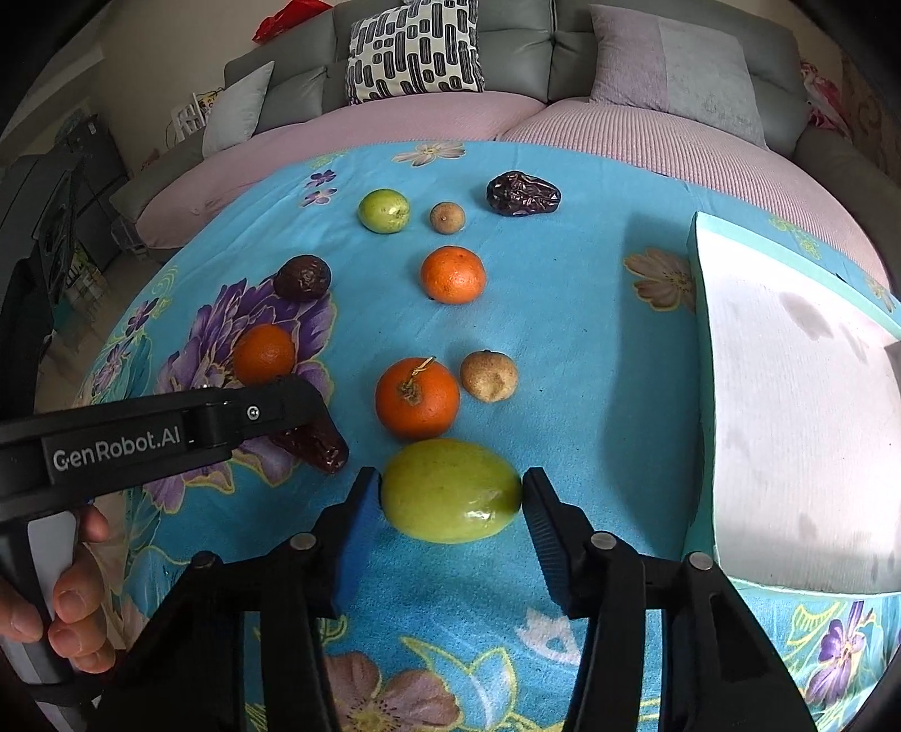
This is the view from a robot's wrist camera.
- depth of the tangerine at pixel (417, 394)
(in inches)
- 5.3 inches
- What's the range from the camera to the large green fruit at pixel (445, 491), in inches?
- 4.2 inches
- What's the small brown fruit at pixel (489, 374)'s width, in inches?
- 1.0 inches
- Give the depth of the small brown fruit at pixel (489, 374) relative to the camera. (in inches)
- 5.7 inches
